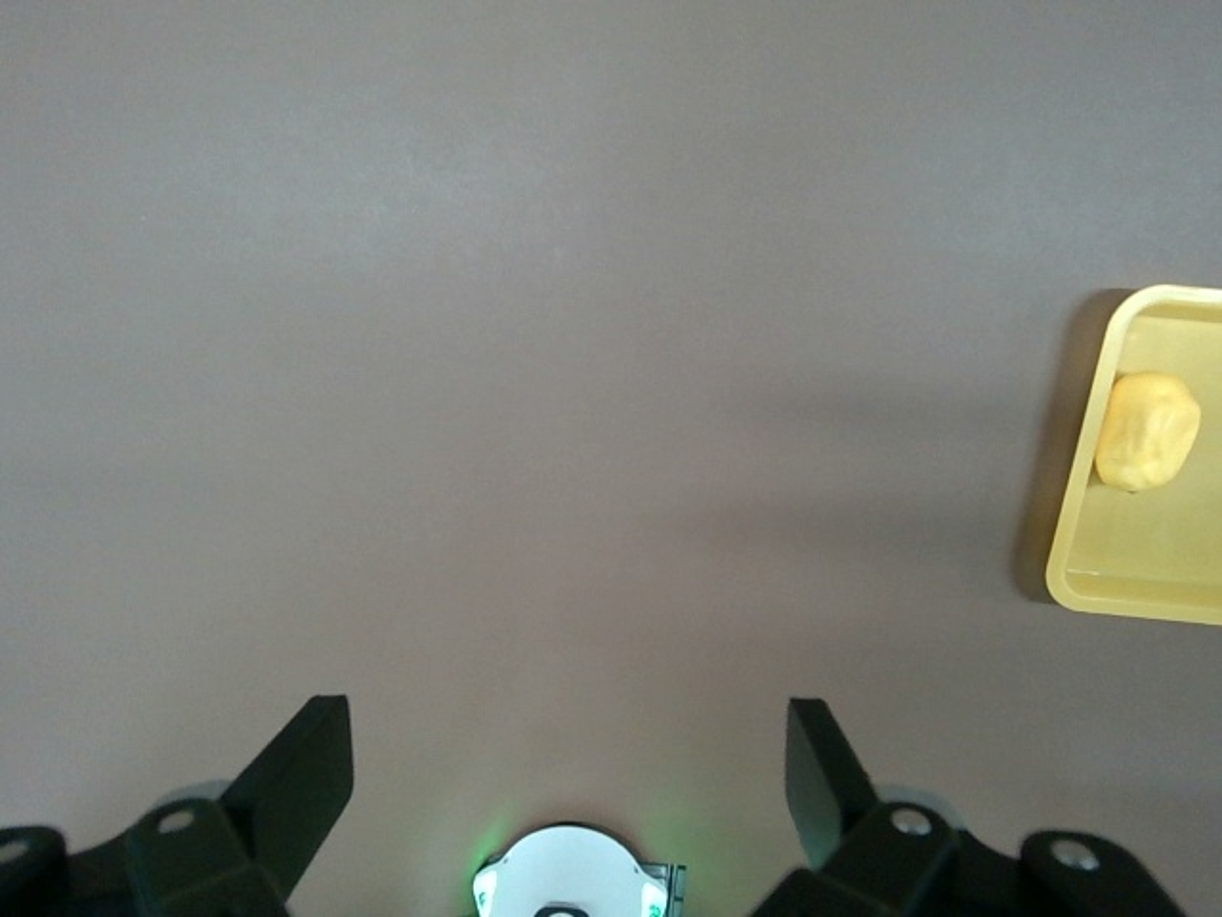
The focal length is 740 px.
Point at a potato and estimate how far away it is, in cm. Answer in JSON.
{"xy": [1146, 430], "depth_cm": 54.9}
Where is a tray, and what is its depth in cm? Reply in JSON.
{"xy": [1146, 570], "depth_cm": 61.4}
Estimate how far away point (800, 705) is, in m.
0.143
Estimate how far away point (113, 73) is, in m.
0.560
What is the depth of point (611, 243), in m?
0.572
